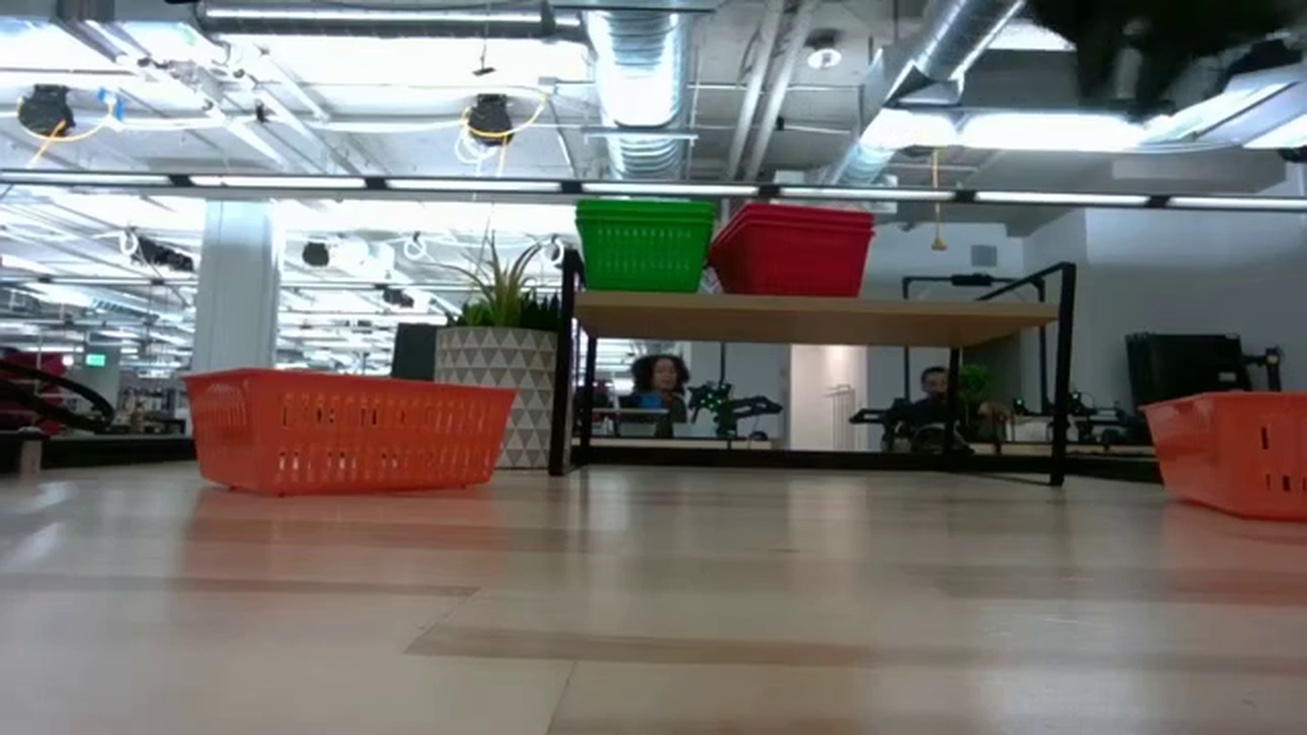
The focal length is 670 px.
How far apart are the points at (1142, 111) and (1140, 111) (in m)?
0.002
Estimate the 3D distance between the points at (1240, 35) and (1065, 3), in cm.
12.9
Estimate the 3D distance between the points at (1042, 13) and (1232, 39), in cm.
11.8
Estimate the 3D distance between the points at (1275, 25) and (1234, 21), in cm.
4.5
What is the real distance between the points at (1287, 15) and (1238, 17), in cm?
3.6
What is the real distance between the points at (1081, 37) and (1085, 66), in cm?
1.9
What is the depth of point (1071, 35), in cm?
42.0
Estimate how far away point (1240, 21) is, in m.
0.405
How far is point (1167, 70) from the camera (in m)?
0.416
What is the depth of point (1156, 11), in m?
0.440
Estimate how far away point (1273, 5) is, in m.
0.406
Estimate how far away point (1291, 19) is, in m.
0.410
